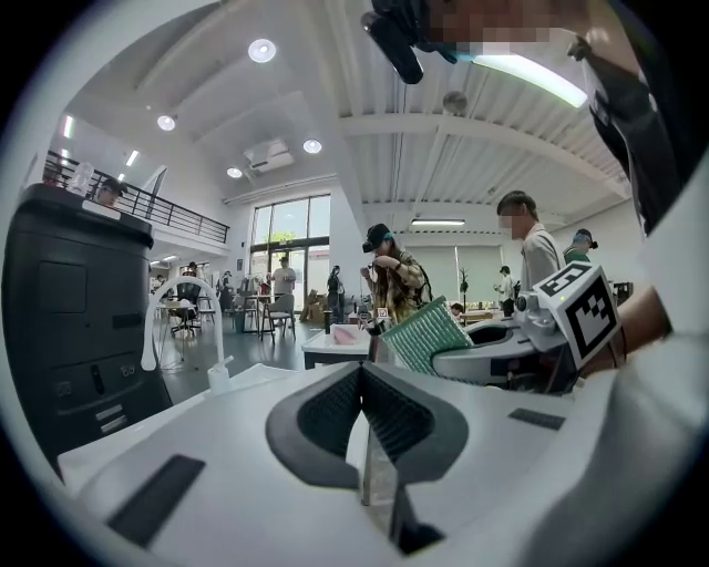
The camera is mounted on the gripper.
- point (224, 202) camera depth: 4940 mm.
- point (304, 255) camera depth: 5315 mm.
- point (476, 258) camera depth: 4337 mm.
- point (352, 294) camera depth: 4655 mm.
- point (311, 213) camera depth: 5376 mm.
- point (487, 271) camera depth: 4241 mm.
